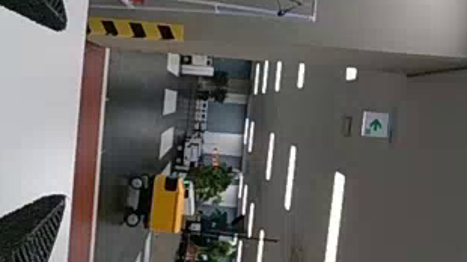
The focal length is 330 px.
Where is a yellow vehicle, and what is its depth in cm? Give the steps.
Pixel: (157, 191)
Endpoints: (152, 231), (159, 176)
Apparent size = sqrt((159 - 152)^2 + (231 - 176)^2) = 55 px
True size ≈ 72.9 cm
Depth = focal length * true size / apparent size = 330 * 72.9 / 55 = 437.4 cm
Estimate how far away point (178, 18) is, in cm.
211.2
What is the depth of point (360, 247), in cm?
339.4
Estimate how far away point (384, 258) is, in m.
2.916
